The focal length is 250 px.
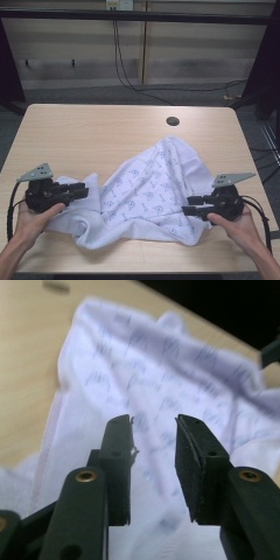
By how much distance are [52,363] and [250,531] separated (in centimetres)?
27.8

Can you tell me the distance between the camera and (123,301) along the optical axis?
20.08 inches

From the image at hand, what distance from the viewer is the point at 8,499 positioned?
168 mm

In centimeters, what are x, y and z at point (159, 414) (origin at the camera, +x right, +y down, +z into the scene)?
(2.1, -0.6, 28.1)

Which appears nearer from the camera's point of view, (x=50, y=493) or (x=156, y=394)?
(x=50, y=493)

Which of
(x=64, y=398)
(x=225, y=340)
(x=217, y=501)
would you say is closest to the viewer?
(x=217, y=501)

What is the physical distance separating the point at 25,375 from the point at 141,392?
128 mm

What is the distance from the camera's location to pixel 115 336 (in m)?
0.354

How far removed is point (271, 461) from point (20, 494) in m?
0.258

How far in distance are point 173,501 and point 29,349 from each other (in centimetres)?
23.2

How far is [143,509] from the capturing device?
197 millimetres

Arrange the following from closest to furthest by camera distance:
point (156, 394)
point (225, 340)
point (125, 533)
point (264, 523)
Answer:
1. point (264, 523)
2. point (125, 533)
3. point (156, 394)
4. point (225, 340)

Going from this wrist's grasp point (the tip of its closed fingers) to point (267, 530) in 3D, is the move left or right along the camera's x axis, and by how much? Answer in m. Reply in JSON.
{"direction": "right", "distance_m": 0.021}

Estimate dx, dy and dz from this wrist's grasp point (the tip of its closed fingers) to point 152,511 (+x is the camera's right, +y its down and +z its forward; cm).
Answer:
(0.5, 6.4, 8.4)

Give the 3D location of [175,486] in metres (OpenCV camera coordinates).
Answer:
(0.031, 0.058, 0.221)

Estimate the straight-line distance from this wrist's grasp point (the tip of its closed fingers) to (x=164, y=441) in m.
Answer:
0.143

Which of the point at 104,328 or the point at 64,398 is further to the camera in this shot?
the point at 104,328

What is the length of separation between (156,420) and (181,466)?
0.582 feet

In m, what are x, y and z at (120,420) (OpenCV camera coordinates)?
(-0.008, 0.000, 0.103)

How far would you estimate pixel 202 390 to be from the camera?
0.348 m

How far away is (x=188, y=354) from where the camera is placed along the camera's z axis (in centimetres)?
35.7

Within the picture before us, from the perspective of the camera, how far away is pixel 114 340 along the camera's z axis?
13.86 inches

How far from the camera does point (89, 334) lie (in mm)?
334

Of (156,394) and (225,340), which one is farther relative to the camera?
(225,340)

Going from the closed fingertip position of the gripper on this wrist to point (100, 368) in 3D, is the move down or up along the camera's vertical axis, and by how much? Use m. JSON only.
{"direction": "up", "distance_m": 0.070}

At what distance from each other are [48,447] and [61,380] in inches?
3.44

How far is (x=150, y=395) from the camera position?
29.8 cm
